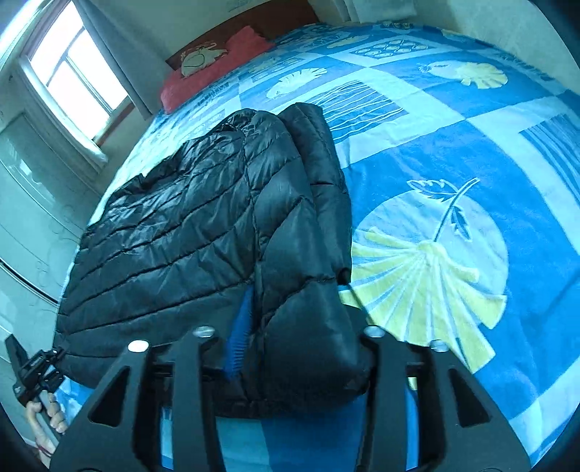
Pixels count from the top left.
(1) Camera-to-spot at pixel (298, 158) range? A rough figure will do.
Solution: 156 mm
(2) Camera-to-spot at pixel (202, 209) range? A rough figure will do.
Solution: 177 mm
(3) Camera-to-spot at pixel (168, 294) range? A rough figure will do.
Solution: 148 mm
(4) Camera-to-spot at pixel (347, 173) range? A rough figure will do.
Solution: 170 mm
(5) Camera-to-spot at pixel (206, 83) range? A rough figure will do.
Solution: 1045 mm
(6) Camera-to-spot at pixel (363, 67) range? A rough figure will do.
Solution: 292 mm
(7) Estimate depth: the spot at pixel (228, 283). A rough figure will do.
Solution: 141 mm
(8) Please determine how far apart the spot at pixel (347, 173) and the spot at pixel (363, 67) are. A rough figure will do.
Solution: 280 mm
